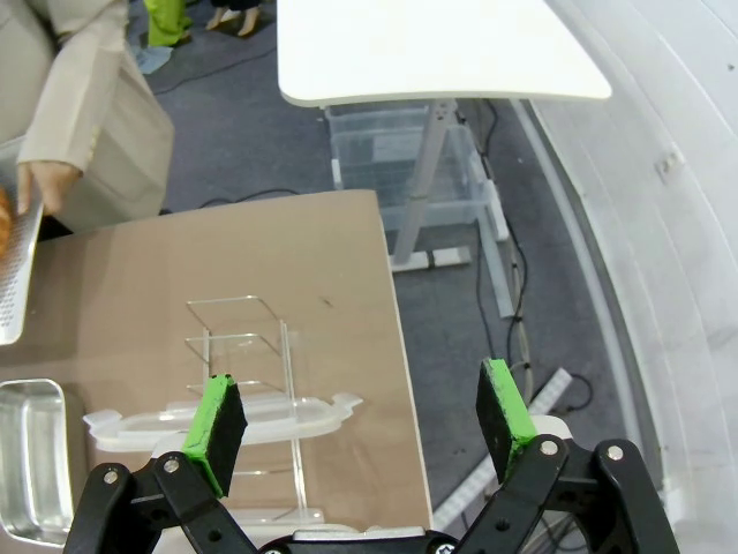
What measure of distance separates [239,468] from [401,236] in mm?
1067

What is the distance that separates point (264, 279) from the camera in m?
0.487

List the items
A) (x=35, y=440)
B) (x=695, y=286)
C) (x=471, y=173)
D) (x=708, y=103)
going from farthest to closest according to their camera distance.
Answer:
(x=471, y=173)
(x=695, y=286)
(x=708, y=103)
(x=35, y=440)

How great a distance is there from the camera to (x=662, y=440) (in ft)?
4.372

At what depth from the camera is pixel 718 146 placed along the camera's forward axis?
92.8 centimetres

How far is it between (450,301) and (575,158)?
920mm

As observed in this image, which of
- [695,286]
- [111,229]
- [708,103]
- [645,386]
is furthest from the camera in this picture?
[645,386]

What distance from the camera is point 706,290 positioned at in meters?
1.100

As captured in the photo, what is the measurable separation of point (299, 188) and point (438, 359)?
87.5cm

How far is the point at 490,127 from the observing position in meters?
2.150

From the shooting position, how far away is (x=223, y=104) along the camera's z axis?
1876 mm

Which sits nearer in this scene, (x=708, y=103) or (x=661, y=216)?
(x=708, y=103)

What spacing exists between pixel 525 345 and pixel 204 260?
54.78 inches

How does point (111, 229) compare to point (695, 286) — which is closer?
point (111, 229)

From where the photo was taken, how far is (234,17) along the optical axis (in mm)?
2136

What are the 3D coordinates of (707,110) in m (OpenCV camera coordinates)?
(1.055, -0.552, 0.935)

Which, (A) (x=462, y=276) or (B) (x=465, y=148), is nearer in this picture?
(A) (x=462, y=276)

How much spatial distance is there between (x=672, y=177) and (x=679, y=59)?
1.382ft

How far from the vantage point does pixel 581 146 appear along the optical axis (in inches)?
66.02

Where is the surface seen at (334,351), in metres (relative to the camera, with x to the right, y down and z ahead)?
(-0.043, 0.073, 0.457)

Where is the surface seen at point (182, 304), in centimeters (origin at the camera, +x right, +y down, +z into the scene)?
(-22.7, 2.3, 46.2)

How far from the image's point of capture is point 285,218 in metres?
0.531

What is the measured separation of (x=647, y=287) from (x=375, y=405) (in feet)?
4.793
